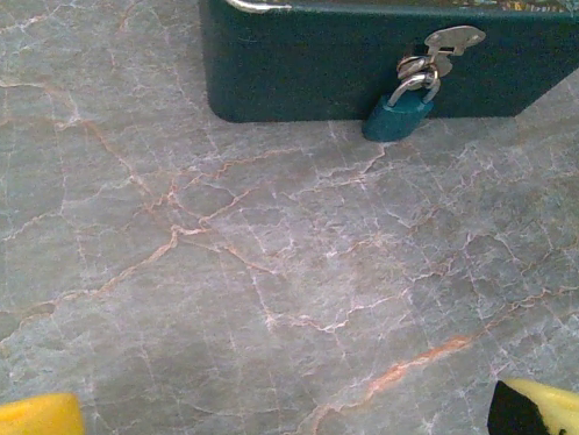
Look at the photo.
Compare the spot at x=190, y=269 with the spot at x=507, y=150: which one is closer to the camera?
the spot at x=190, y=269
Is the spot at x=487, y=396 in excess of 80 mm from the lens? Write 1 for yes and 0 for no.
1
Identify the one closer to the camera: the spot at x=294, y=275 or the hasp at x=450, y=41.
the hasp at x=450, y=41
